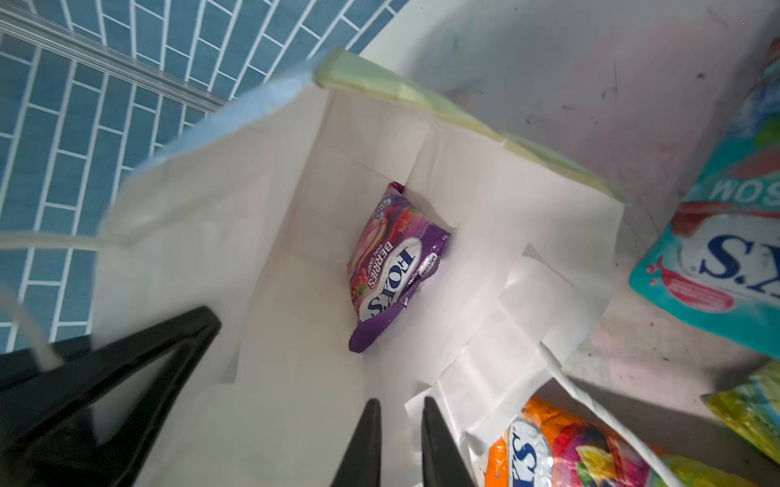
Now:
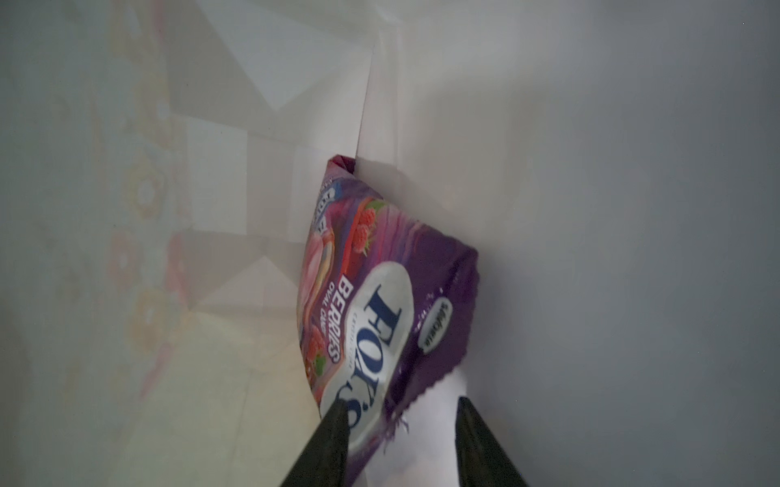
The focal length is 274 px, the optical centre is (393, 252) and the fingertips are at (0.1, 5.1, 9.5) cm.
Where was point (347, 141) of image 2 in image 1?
[402, 176]
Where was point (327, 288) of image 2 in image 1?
[377, 247]
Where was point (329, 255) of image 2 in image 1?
[382, 231]
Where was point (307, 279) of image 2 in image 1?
[364, 243]
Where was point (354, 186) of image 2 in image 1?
[402, 200]
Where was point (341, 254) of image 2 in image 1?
[389, 231]
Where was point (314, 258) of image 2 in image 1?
[371, 232]
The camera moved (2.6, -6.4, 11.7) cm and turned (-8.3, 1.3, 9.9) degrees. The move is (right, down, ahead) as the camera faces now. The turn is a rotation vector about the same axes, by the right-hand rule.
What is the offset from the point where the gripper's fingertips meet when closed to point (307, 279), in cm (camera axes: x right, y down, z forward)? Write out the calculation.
Match in image 1: (364, 243)
Lens distortion: small
With the camera's turn undone = (364, 243) rotated by (8.3, -1.3, -9.9) degrees = (353, 209)
Disparity in y = 209 - 279 = -70 px
Pixels from centre = 209 - 252 = -43 px
Depth = (focal length * move down - pixels from centre * move ahead) / disparity = (274 * (-6.4) - (-43) * 11.7) / (-70) = (-1753.6 - (-503.1)) / (-70) = -1250.5 / (-70) = 17.9 cm
Right of the camera = (x - centre x) * depth / focal length = (307 - 393) * 17.9 / 274 = -5.6 cm
Down from the camera = (y - centre y) * depth / focal length = (279 - 252) * 17.9 / 274 = 1.8 cm
Offset = (right, down, depth) - fingertips = (-5.6, 1.8, 17.9) - (0.1, 5.1, 9.5) = (-5.7, -3.3, 8.4) cm
If I closed now, would that point be between the fingertips? no
